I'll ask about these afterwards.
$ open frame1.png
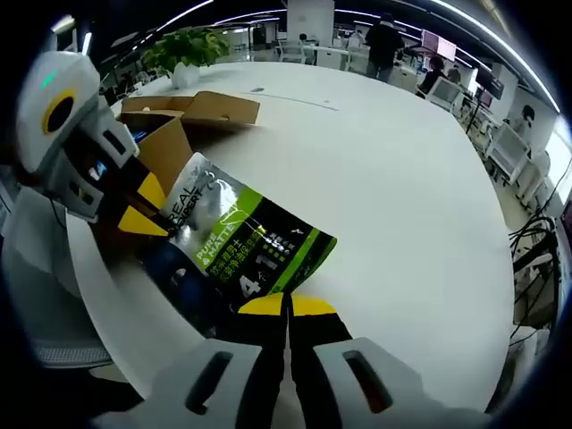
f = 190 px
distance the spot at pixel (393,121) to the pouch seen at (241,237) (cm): 44
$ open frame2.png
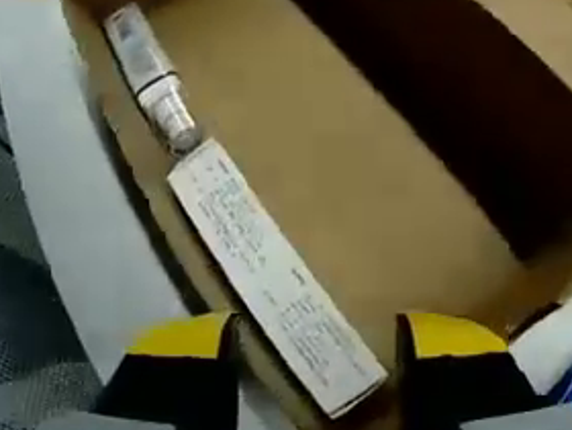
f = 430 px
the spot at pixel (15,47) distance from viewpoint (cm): 30
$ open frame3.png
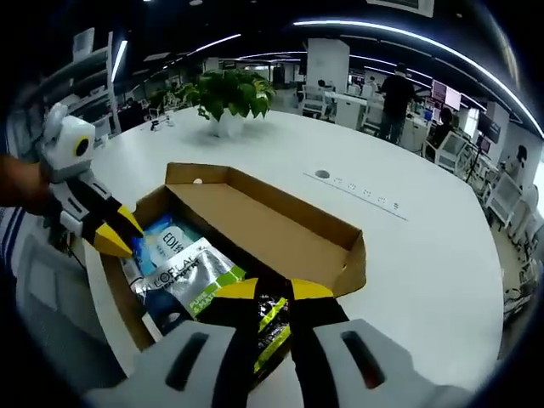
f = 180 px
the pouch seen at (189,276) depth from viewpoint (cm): 17
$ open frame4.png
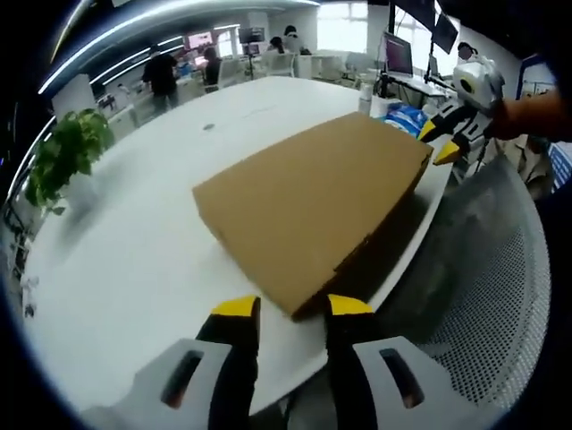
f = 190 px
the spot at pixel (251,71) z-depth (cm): 297
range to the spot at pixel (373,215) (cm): 15
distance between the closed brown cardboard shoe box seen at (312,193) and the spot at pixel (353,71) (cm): 487
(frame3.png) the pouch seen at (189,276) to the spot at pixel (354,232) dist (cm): 24
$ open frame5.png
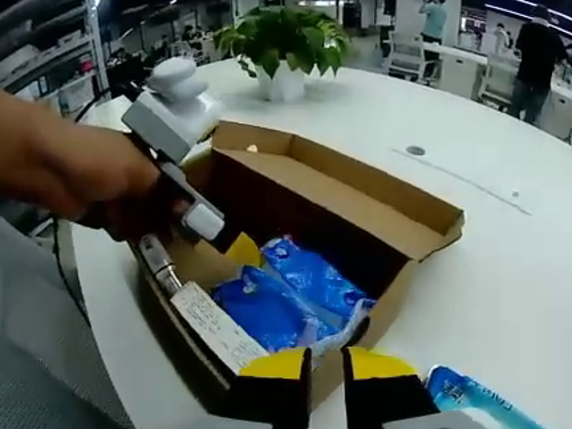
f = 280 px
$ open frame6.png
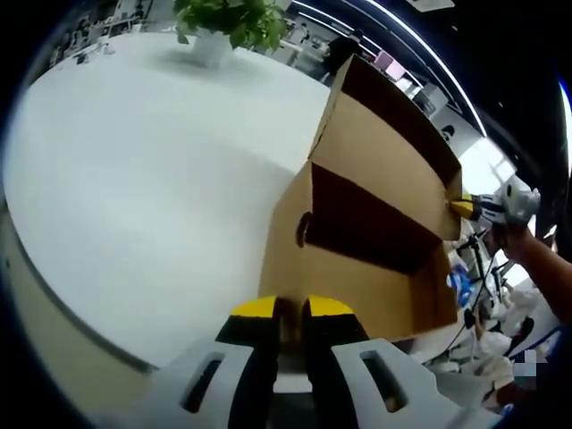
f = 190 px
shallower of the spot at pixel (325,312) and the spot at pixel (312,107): spot at pixel (325,312)
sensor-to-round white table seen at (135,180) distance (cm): 16
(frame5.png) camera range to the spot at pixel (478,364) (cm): 19
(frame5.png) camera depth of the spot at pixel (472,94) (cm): 230
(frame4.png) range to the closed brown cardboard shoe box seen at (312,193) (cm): 17
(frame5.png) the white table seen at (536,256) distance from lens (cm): 27
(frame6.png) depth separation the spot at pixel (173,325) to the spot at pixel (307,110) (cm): 38
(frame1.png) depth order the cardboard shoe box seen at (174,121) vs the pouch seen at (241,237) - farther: cardboard shoe box
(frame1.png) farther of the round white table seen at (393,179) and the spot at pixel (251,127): spot at pixel (251,127)
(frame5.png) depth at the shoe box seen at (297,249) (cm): 26
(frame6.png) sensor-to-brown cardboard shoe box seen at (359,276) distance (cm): 23
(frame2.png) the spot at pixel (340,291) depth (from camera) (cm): 22
